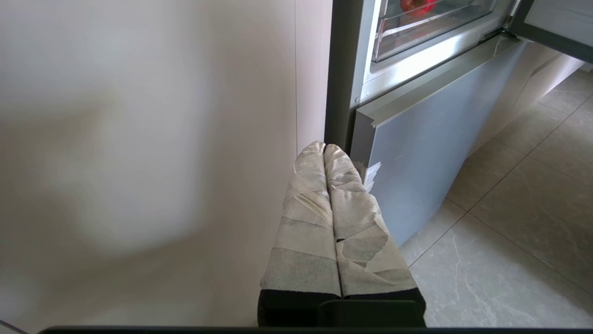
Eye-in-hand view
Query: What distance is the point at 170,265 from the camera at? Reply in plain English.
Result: The camera is separated from the point at 170,265 by 49.1cm.
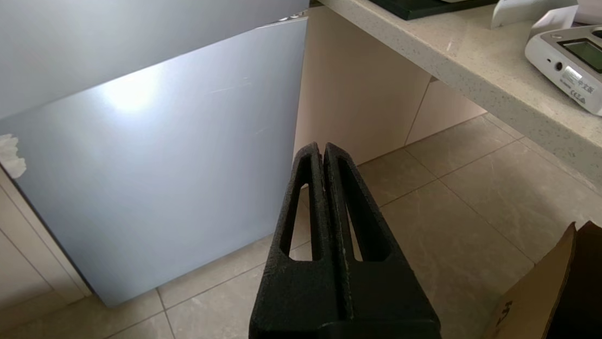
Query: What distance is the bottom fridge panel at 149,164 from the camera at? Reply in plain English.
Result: The camera is separated from the bottom fridge panel at 149,164 by 77.0cm.
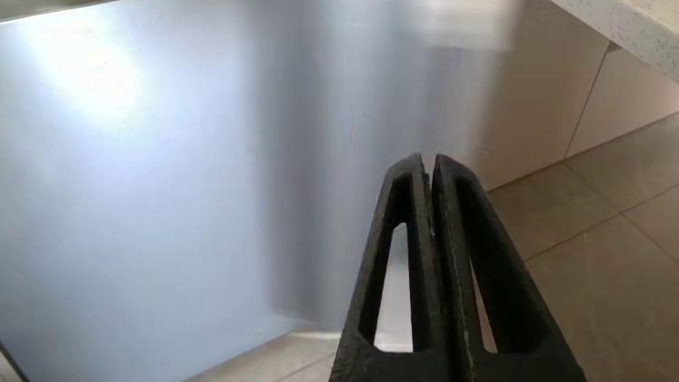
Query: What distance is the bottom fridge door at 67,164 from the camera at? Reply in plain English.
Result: The camera is separated from the bottom fridge door at 67,164 by 71.9cm.
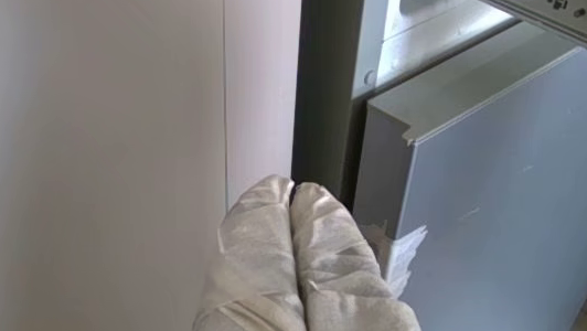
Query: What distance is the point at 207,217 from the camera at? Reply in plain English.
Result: The camera is separated from the point at 207,217 by 53.2cm.
